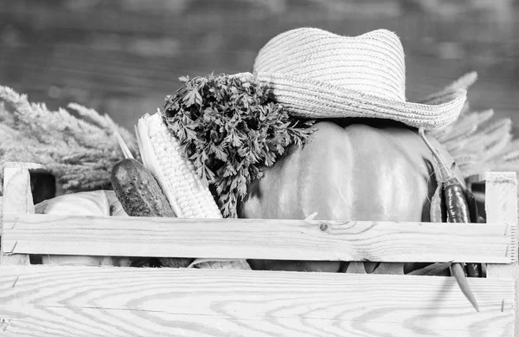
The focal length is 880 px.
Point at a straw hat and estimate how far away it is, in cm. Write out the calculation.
Pixel: (346, 78)
Edge pixels: (258, 55), (462, 106)
Apparent size = √((462 − 258)² + (106 − 55)²) = 210 px
Real size ≈ 24.9 cm
Depth = focal length × real size / apparent size = 880 × 24.9 / 210 = 104.3 cm
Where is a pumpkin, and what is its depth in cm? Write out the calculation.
Pixel: (347, 181)
Edge pixels: (240, 212), (445, 152)
Apparent size = √((445 − 240)² + (212 − 152)²) = 214 px
Real size ≈ 23.7 cm
Depth = focal length × real size / apparent size = 880 × 23.7 / 214 = 97.5 cm
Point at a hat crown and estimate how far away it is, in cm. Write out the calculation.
Pixel: (339, 61)
Edge pixels: (259, 50), (405, 69)
Apparent size = √((405 − 259)² + (69 − 50)²) = 147 px
Real size ≈ 17.5 cm
Depth = focal length × real size / apparent size = 880 × 17.5 / 147 = 104.8 cm
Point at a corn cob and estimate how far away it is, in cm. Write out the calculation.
Pixel: (177, 180)
Edge pixels: (143, 116), (227, 268)
Apparent size = √((227 − 143)² + (268 − 116)²) = 174 px
Real size ≈ 19.5 cm
Depth = focal length × real size / apparent size = 880 × 19.5 / 174 = 98.6 cm
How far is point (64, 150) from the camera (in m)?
1.158
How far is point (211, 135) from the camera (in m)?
0.978
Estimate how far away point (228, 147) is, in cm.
97.7
